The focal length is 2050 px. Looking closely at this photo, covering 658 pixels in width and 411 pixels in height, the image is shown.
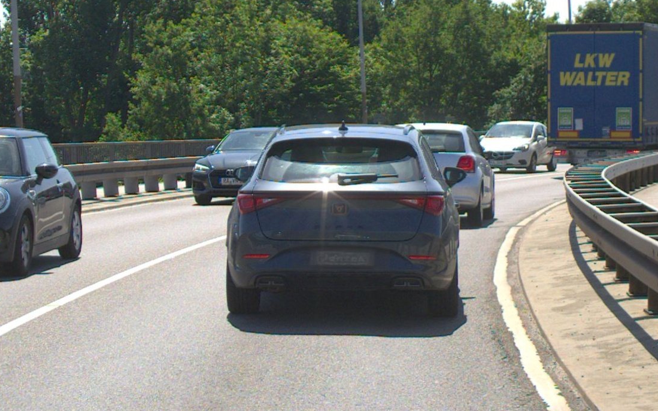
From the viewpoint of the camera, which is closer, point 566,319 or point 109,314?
point 566,319

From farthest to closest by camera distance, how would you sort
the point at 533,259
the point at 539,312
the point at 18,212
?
1. the point at 533,259
2. the point at 18,212
3. the point at 539,312

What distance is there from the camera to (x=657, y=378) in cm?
1125

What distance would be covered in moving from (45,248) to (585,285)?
557 cm

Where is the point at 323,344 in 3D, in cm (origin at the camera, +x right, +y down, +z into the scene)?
(-4, 92, 1377)

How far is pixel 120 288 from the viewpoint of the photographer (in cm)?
1806

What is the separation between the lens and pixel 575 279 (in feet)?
57.5

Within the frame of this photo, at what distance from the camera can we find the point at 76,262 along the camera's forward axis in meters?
21.4

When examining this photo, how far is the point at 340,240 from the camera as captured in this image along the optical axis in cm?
1414

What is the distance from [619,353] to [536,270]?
273 inches

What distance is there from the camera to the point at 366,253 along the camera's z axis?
1419 centimetres

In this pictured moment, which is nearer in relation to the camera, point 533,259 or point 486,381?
point 486,381

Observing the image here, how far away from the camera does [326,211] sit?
14.2m

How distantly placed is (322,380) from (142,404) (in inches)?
55.3

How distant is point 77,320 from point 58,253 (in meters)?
5.15

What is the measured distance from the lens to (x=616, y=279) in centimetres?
1710

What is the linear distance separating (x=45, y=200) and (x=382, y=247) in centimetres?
631

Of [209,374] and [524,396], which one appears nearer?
[524,396]

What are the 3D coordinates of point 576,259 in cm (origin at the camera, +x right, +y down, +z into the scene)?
(239, 51, 1998)

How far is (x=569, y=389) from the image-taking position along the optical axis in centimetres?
1130

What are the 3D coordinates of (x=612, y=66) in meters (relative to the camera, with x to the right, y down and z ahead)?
(7.34, -3.58, 53.49)

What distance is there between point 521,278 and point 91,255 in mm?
5593

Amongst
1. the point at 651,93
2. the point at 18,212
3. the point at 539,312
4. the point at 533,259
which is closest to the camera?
the point at 539,312
